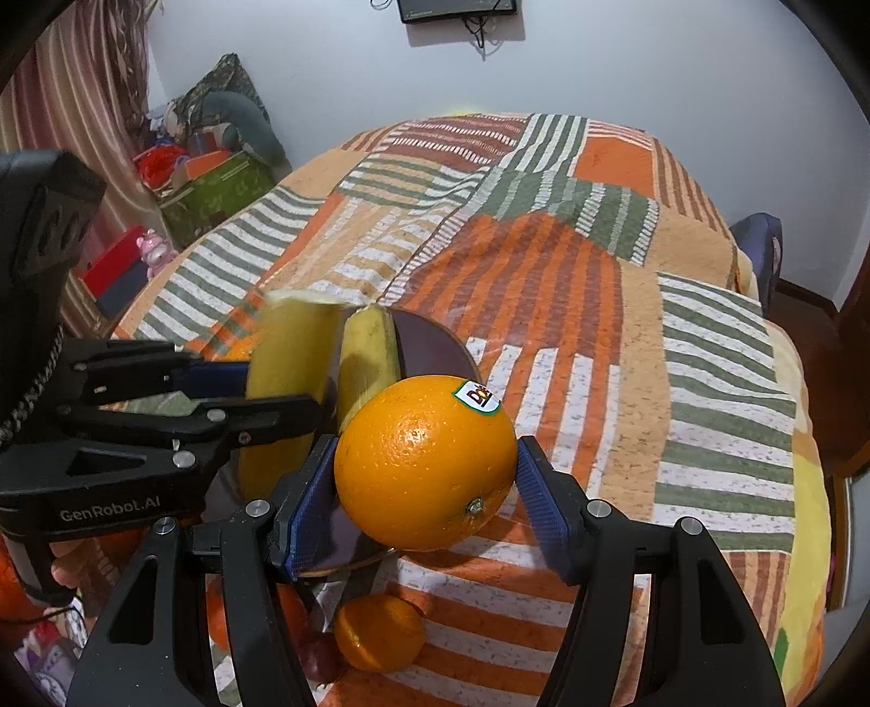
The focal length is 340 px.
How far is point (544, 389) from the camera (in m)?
0.18
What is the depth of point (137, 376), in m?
0.11
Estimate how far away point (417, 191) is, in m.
0.40
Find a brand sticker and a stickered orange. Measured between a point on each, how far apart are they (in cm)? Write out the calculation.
Brand sticker: pixel (469, 394), depth ≈ 10.6 cm
Stickered orange: pixel (427, 455), depth ≈ 9.1 cm
Offset in the image plane ≈ 2.1 cm
Depth offset = 10.6 − 9.1 = 1.5 cm
Distance = √(offset in the image plane² + depth offset²) = √(2.1² + 1.5²) = 2.6 cm
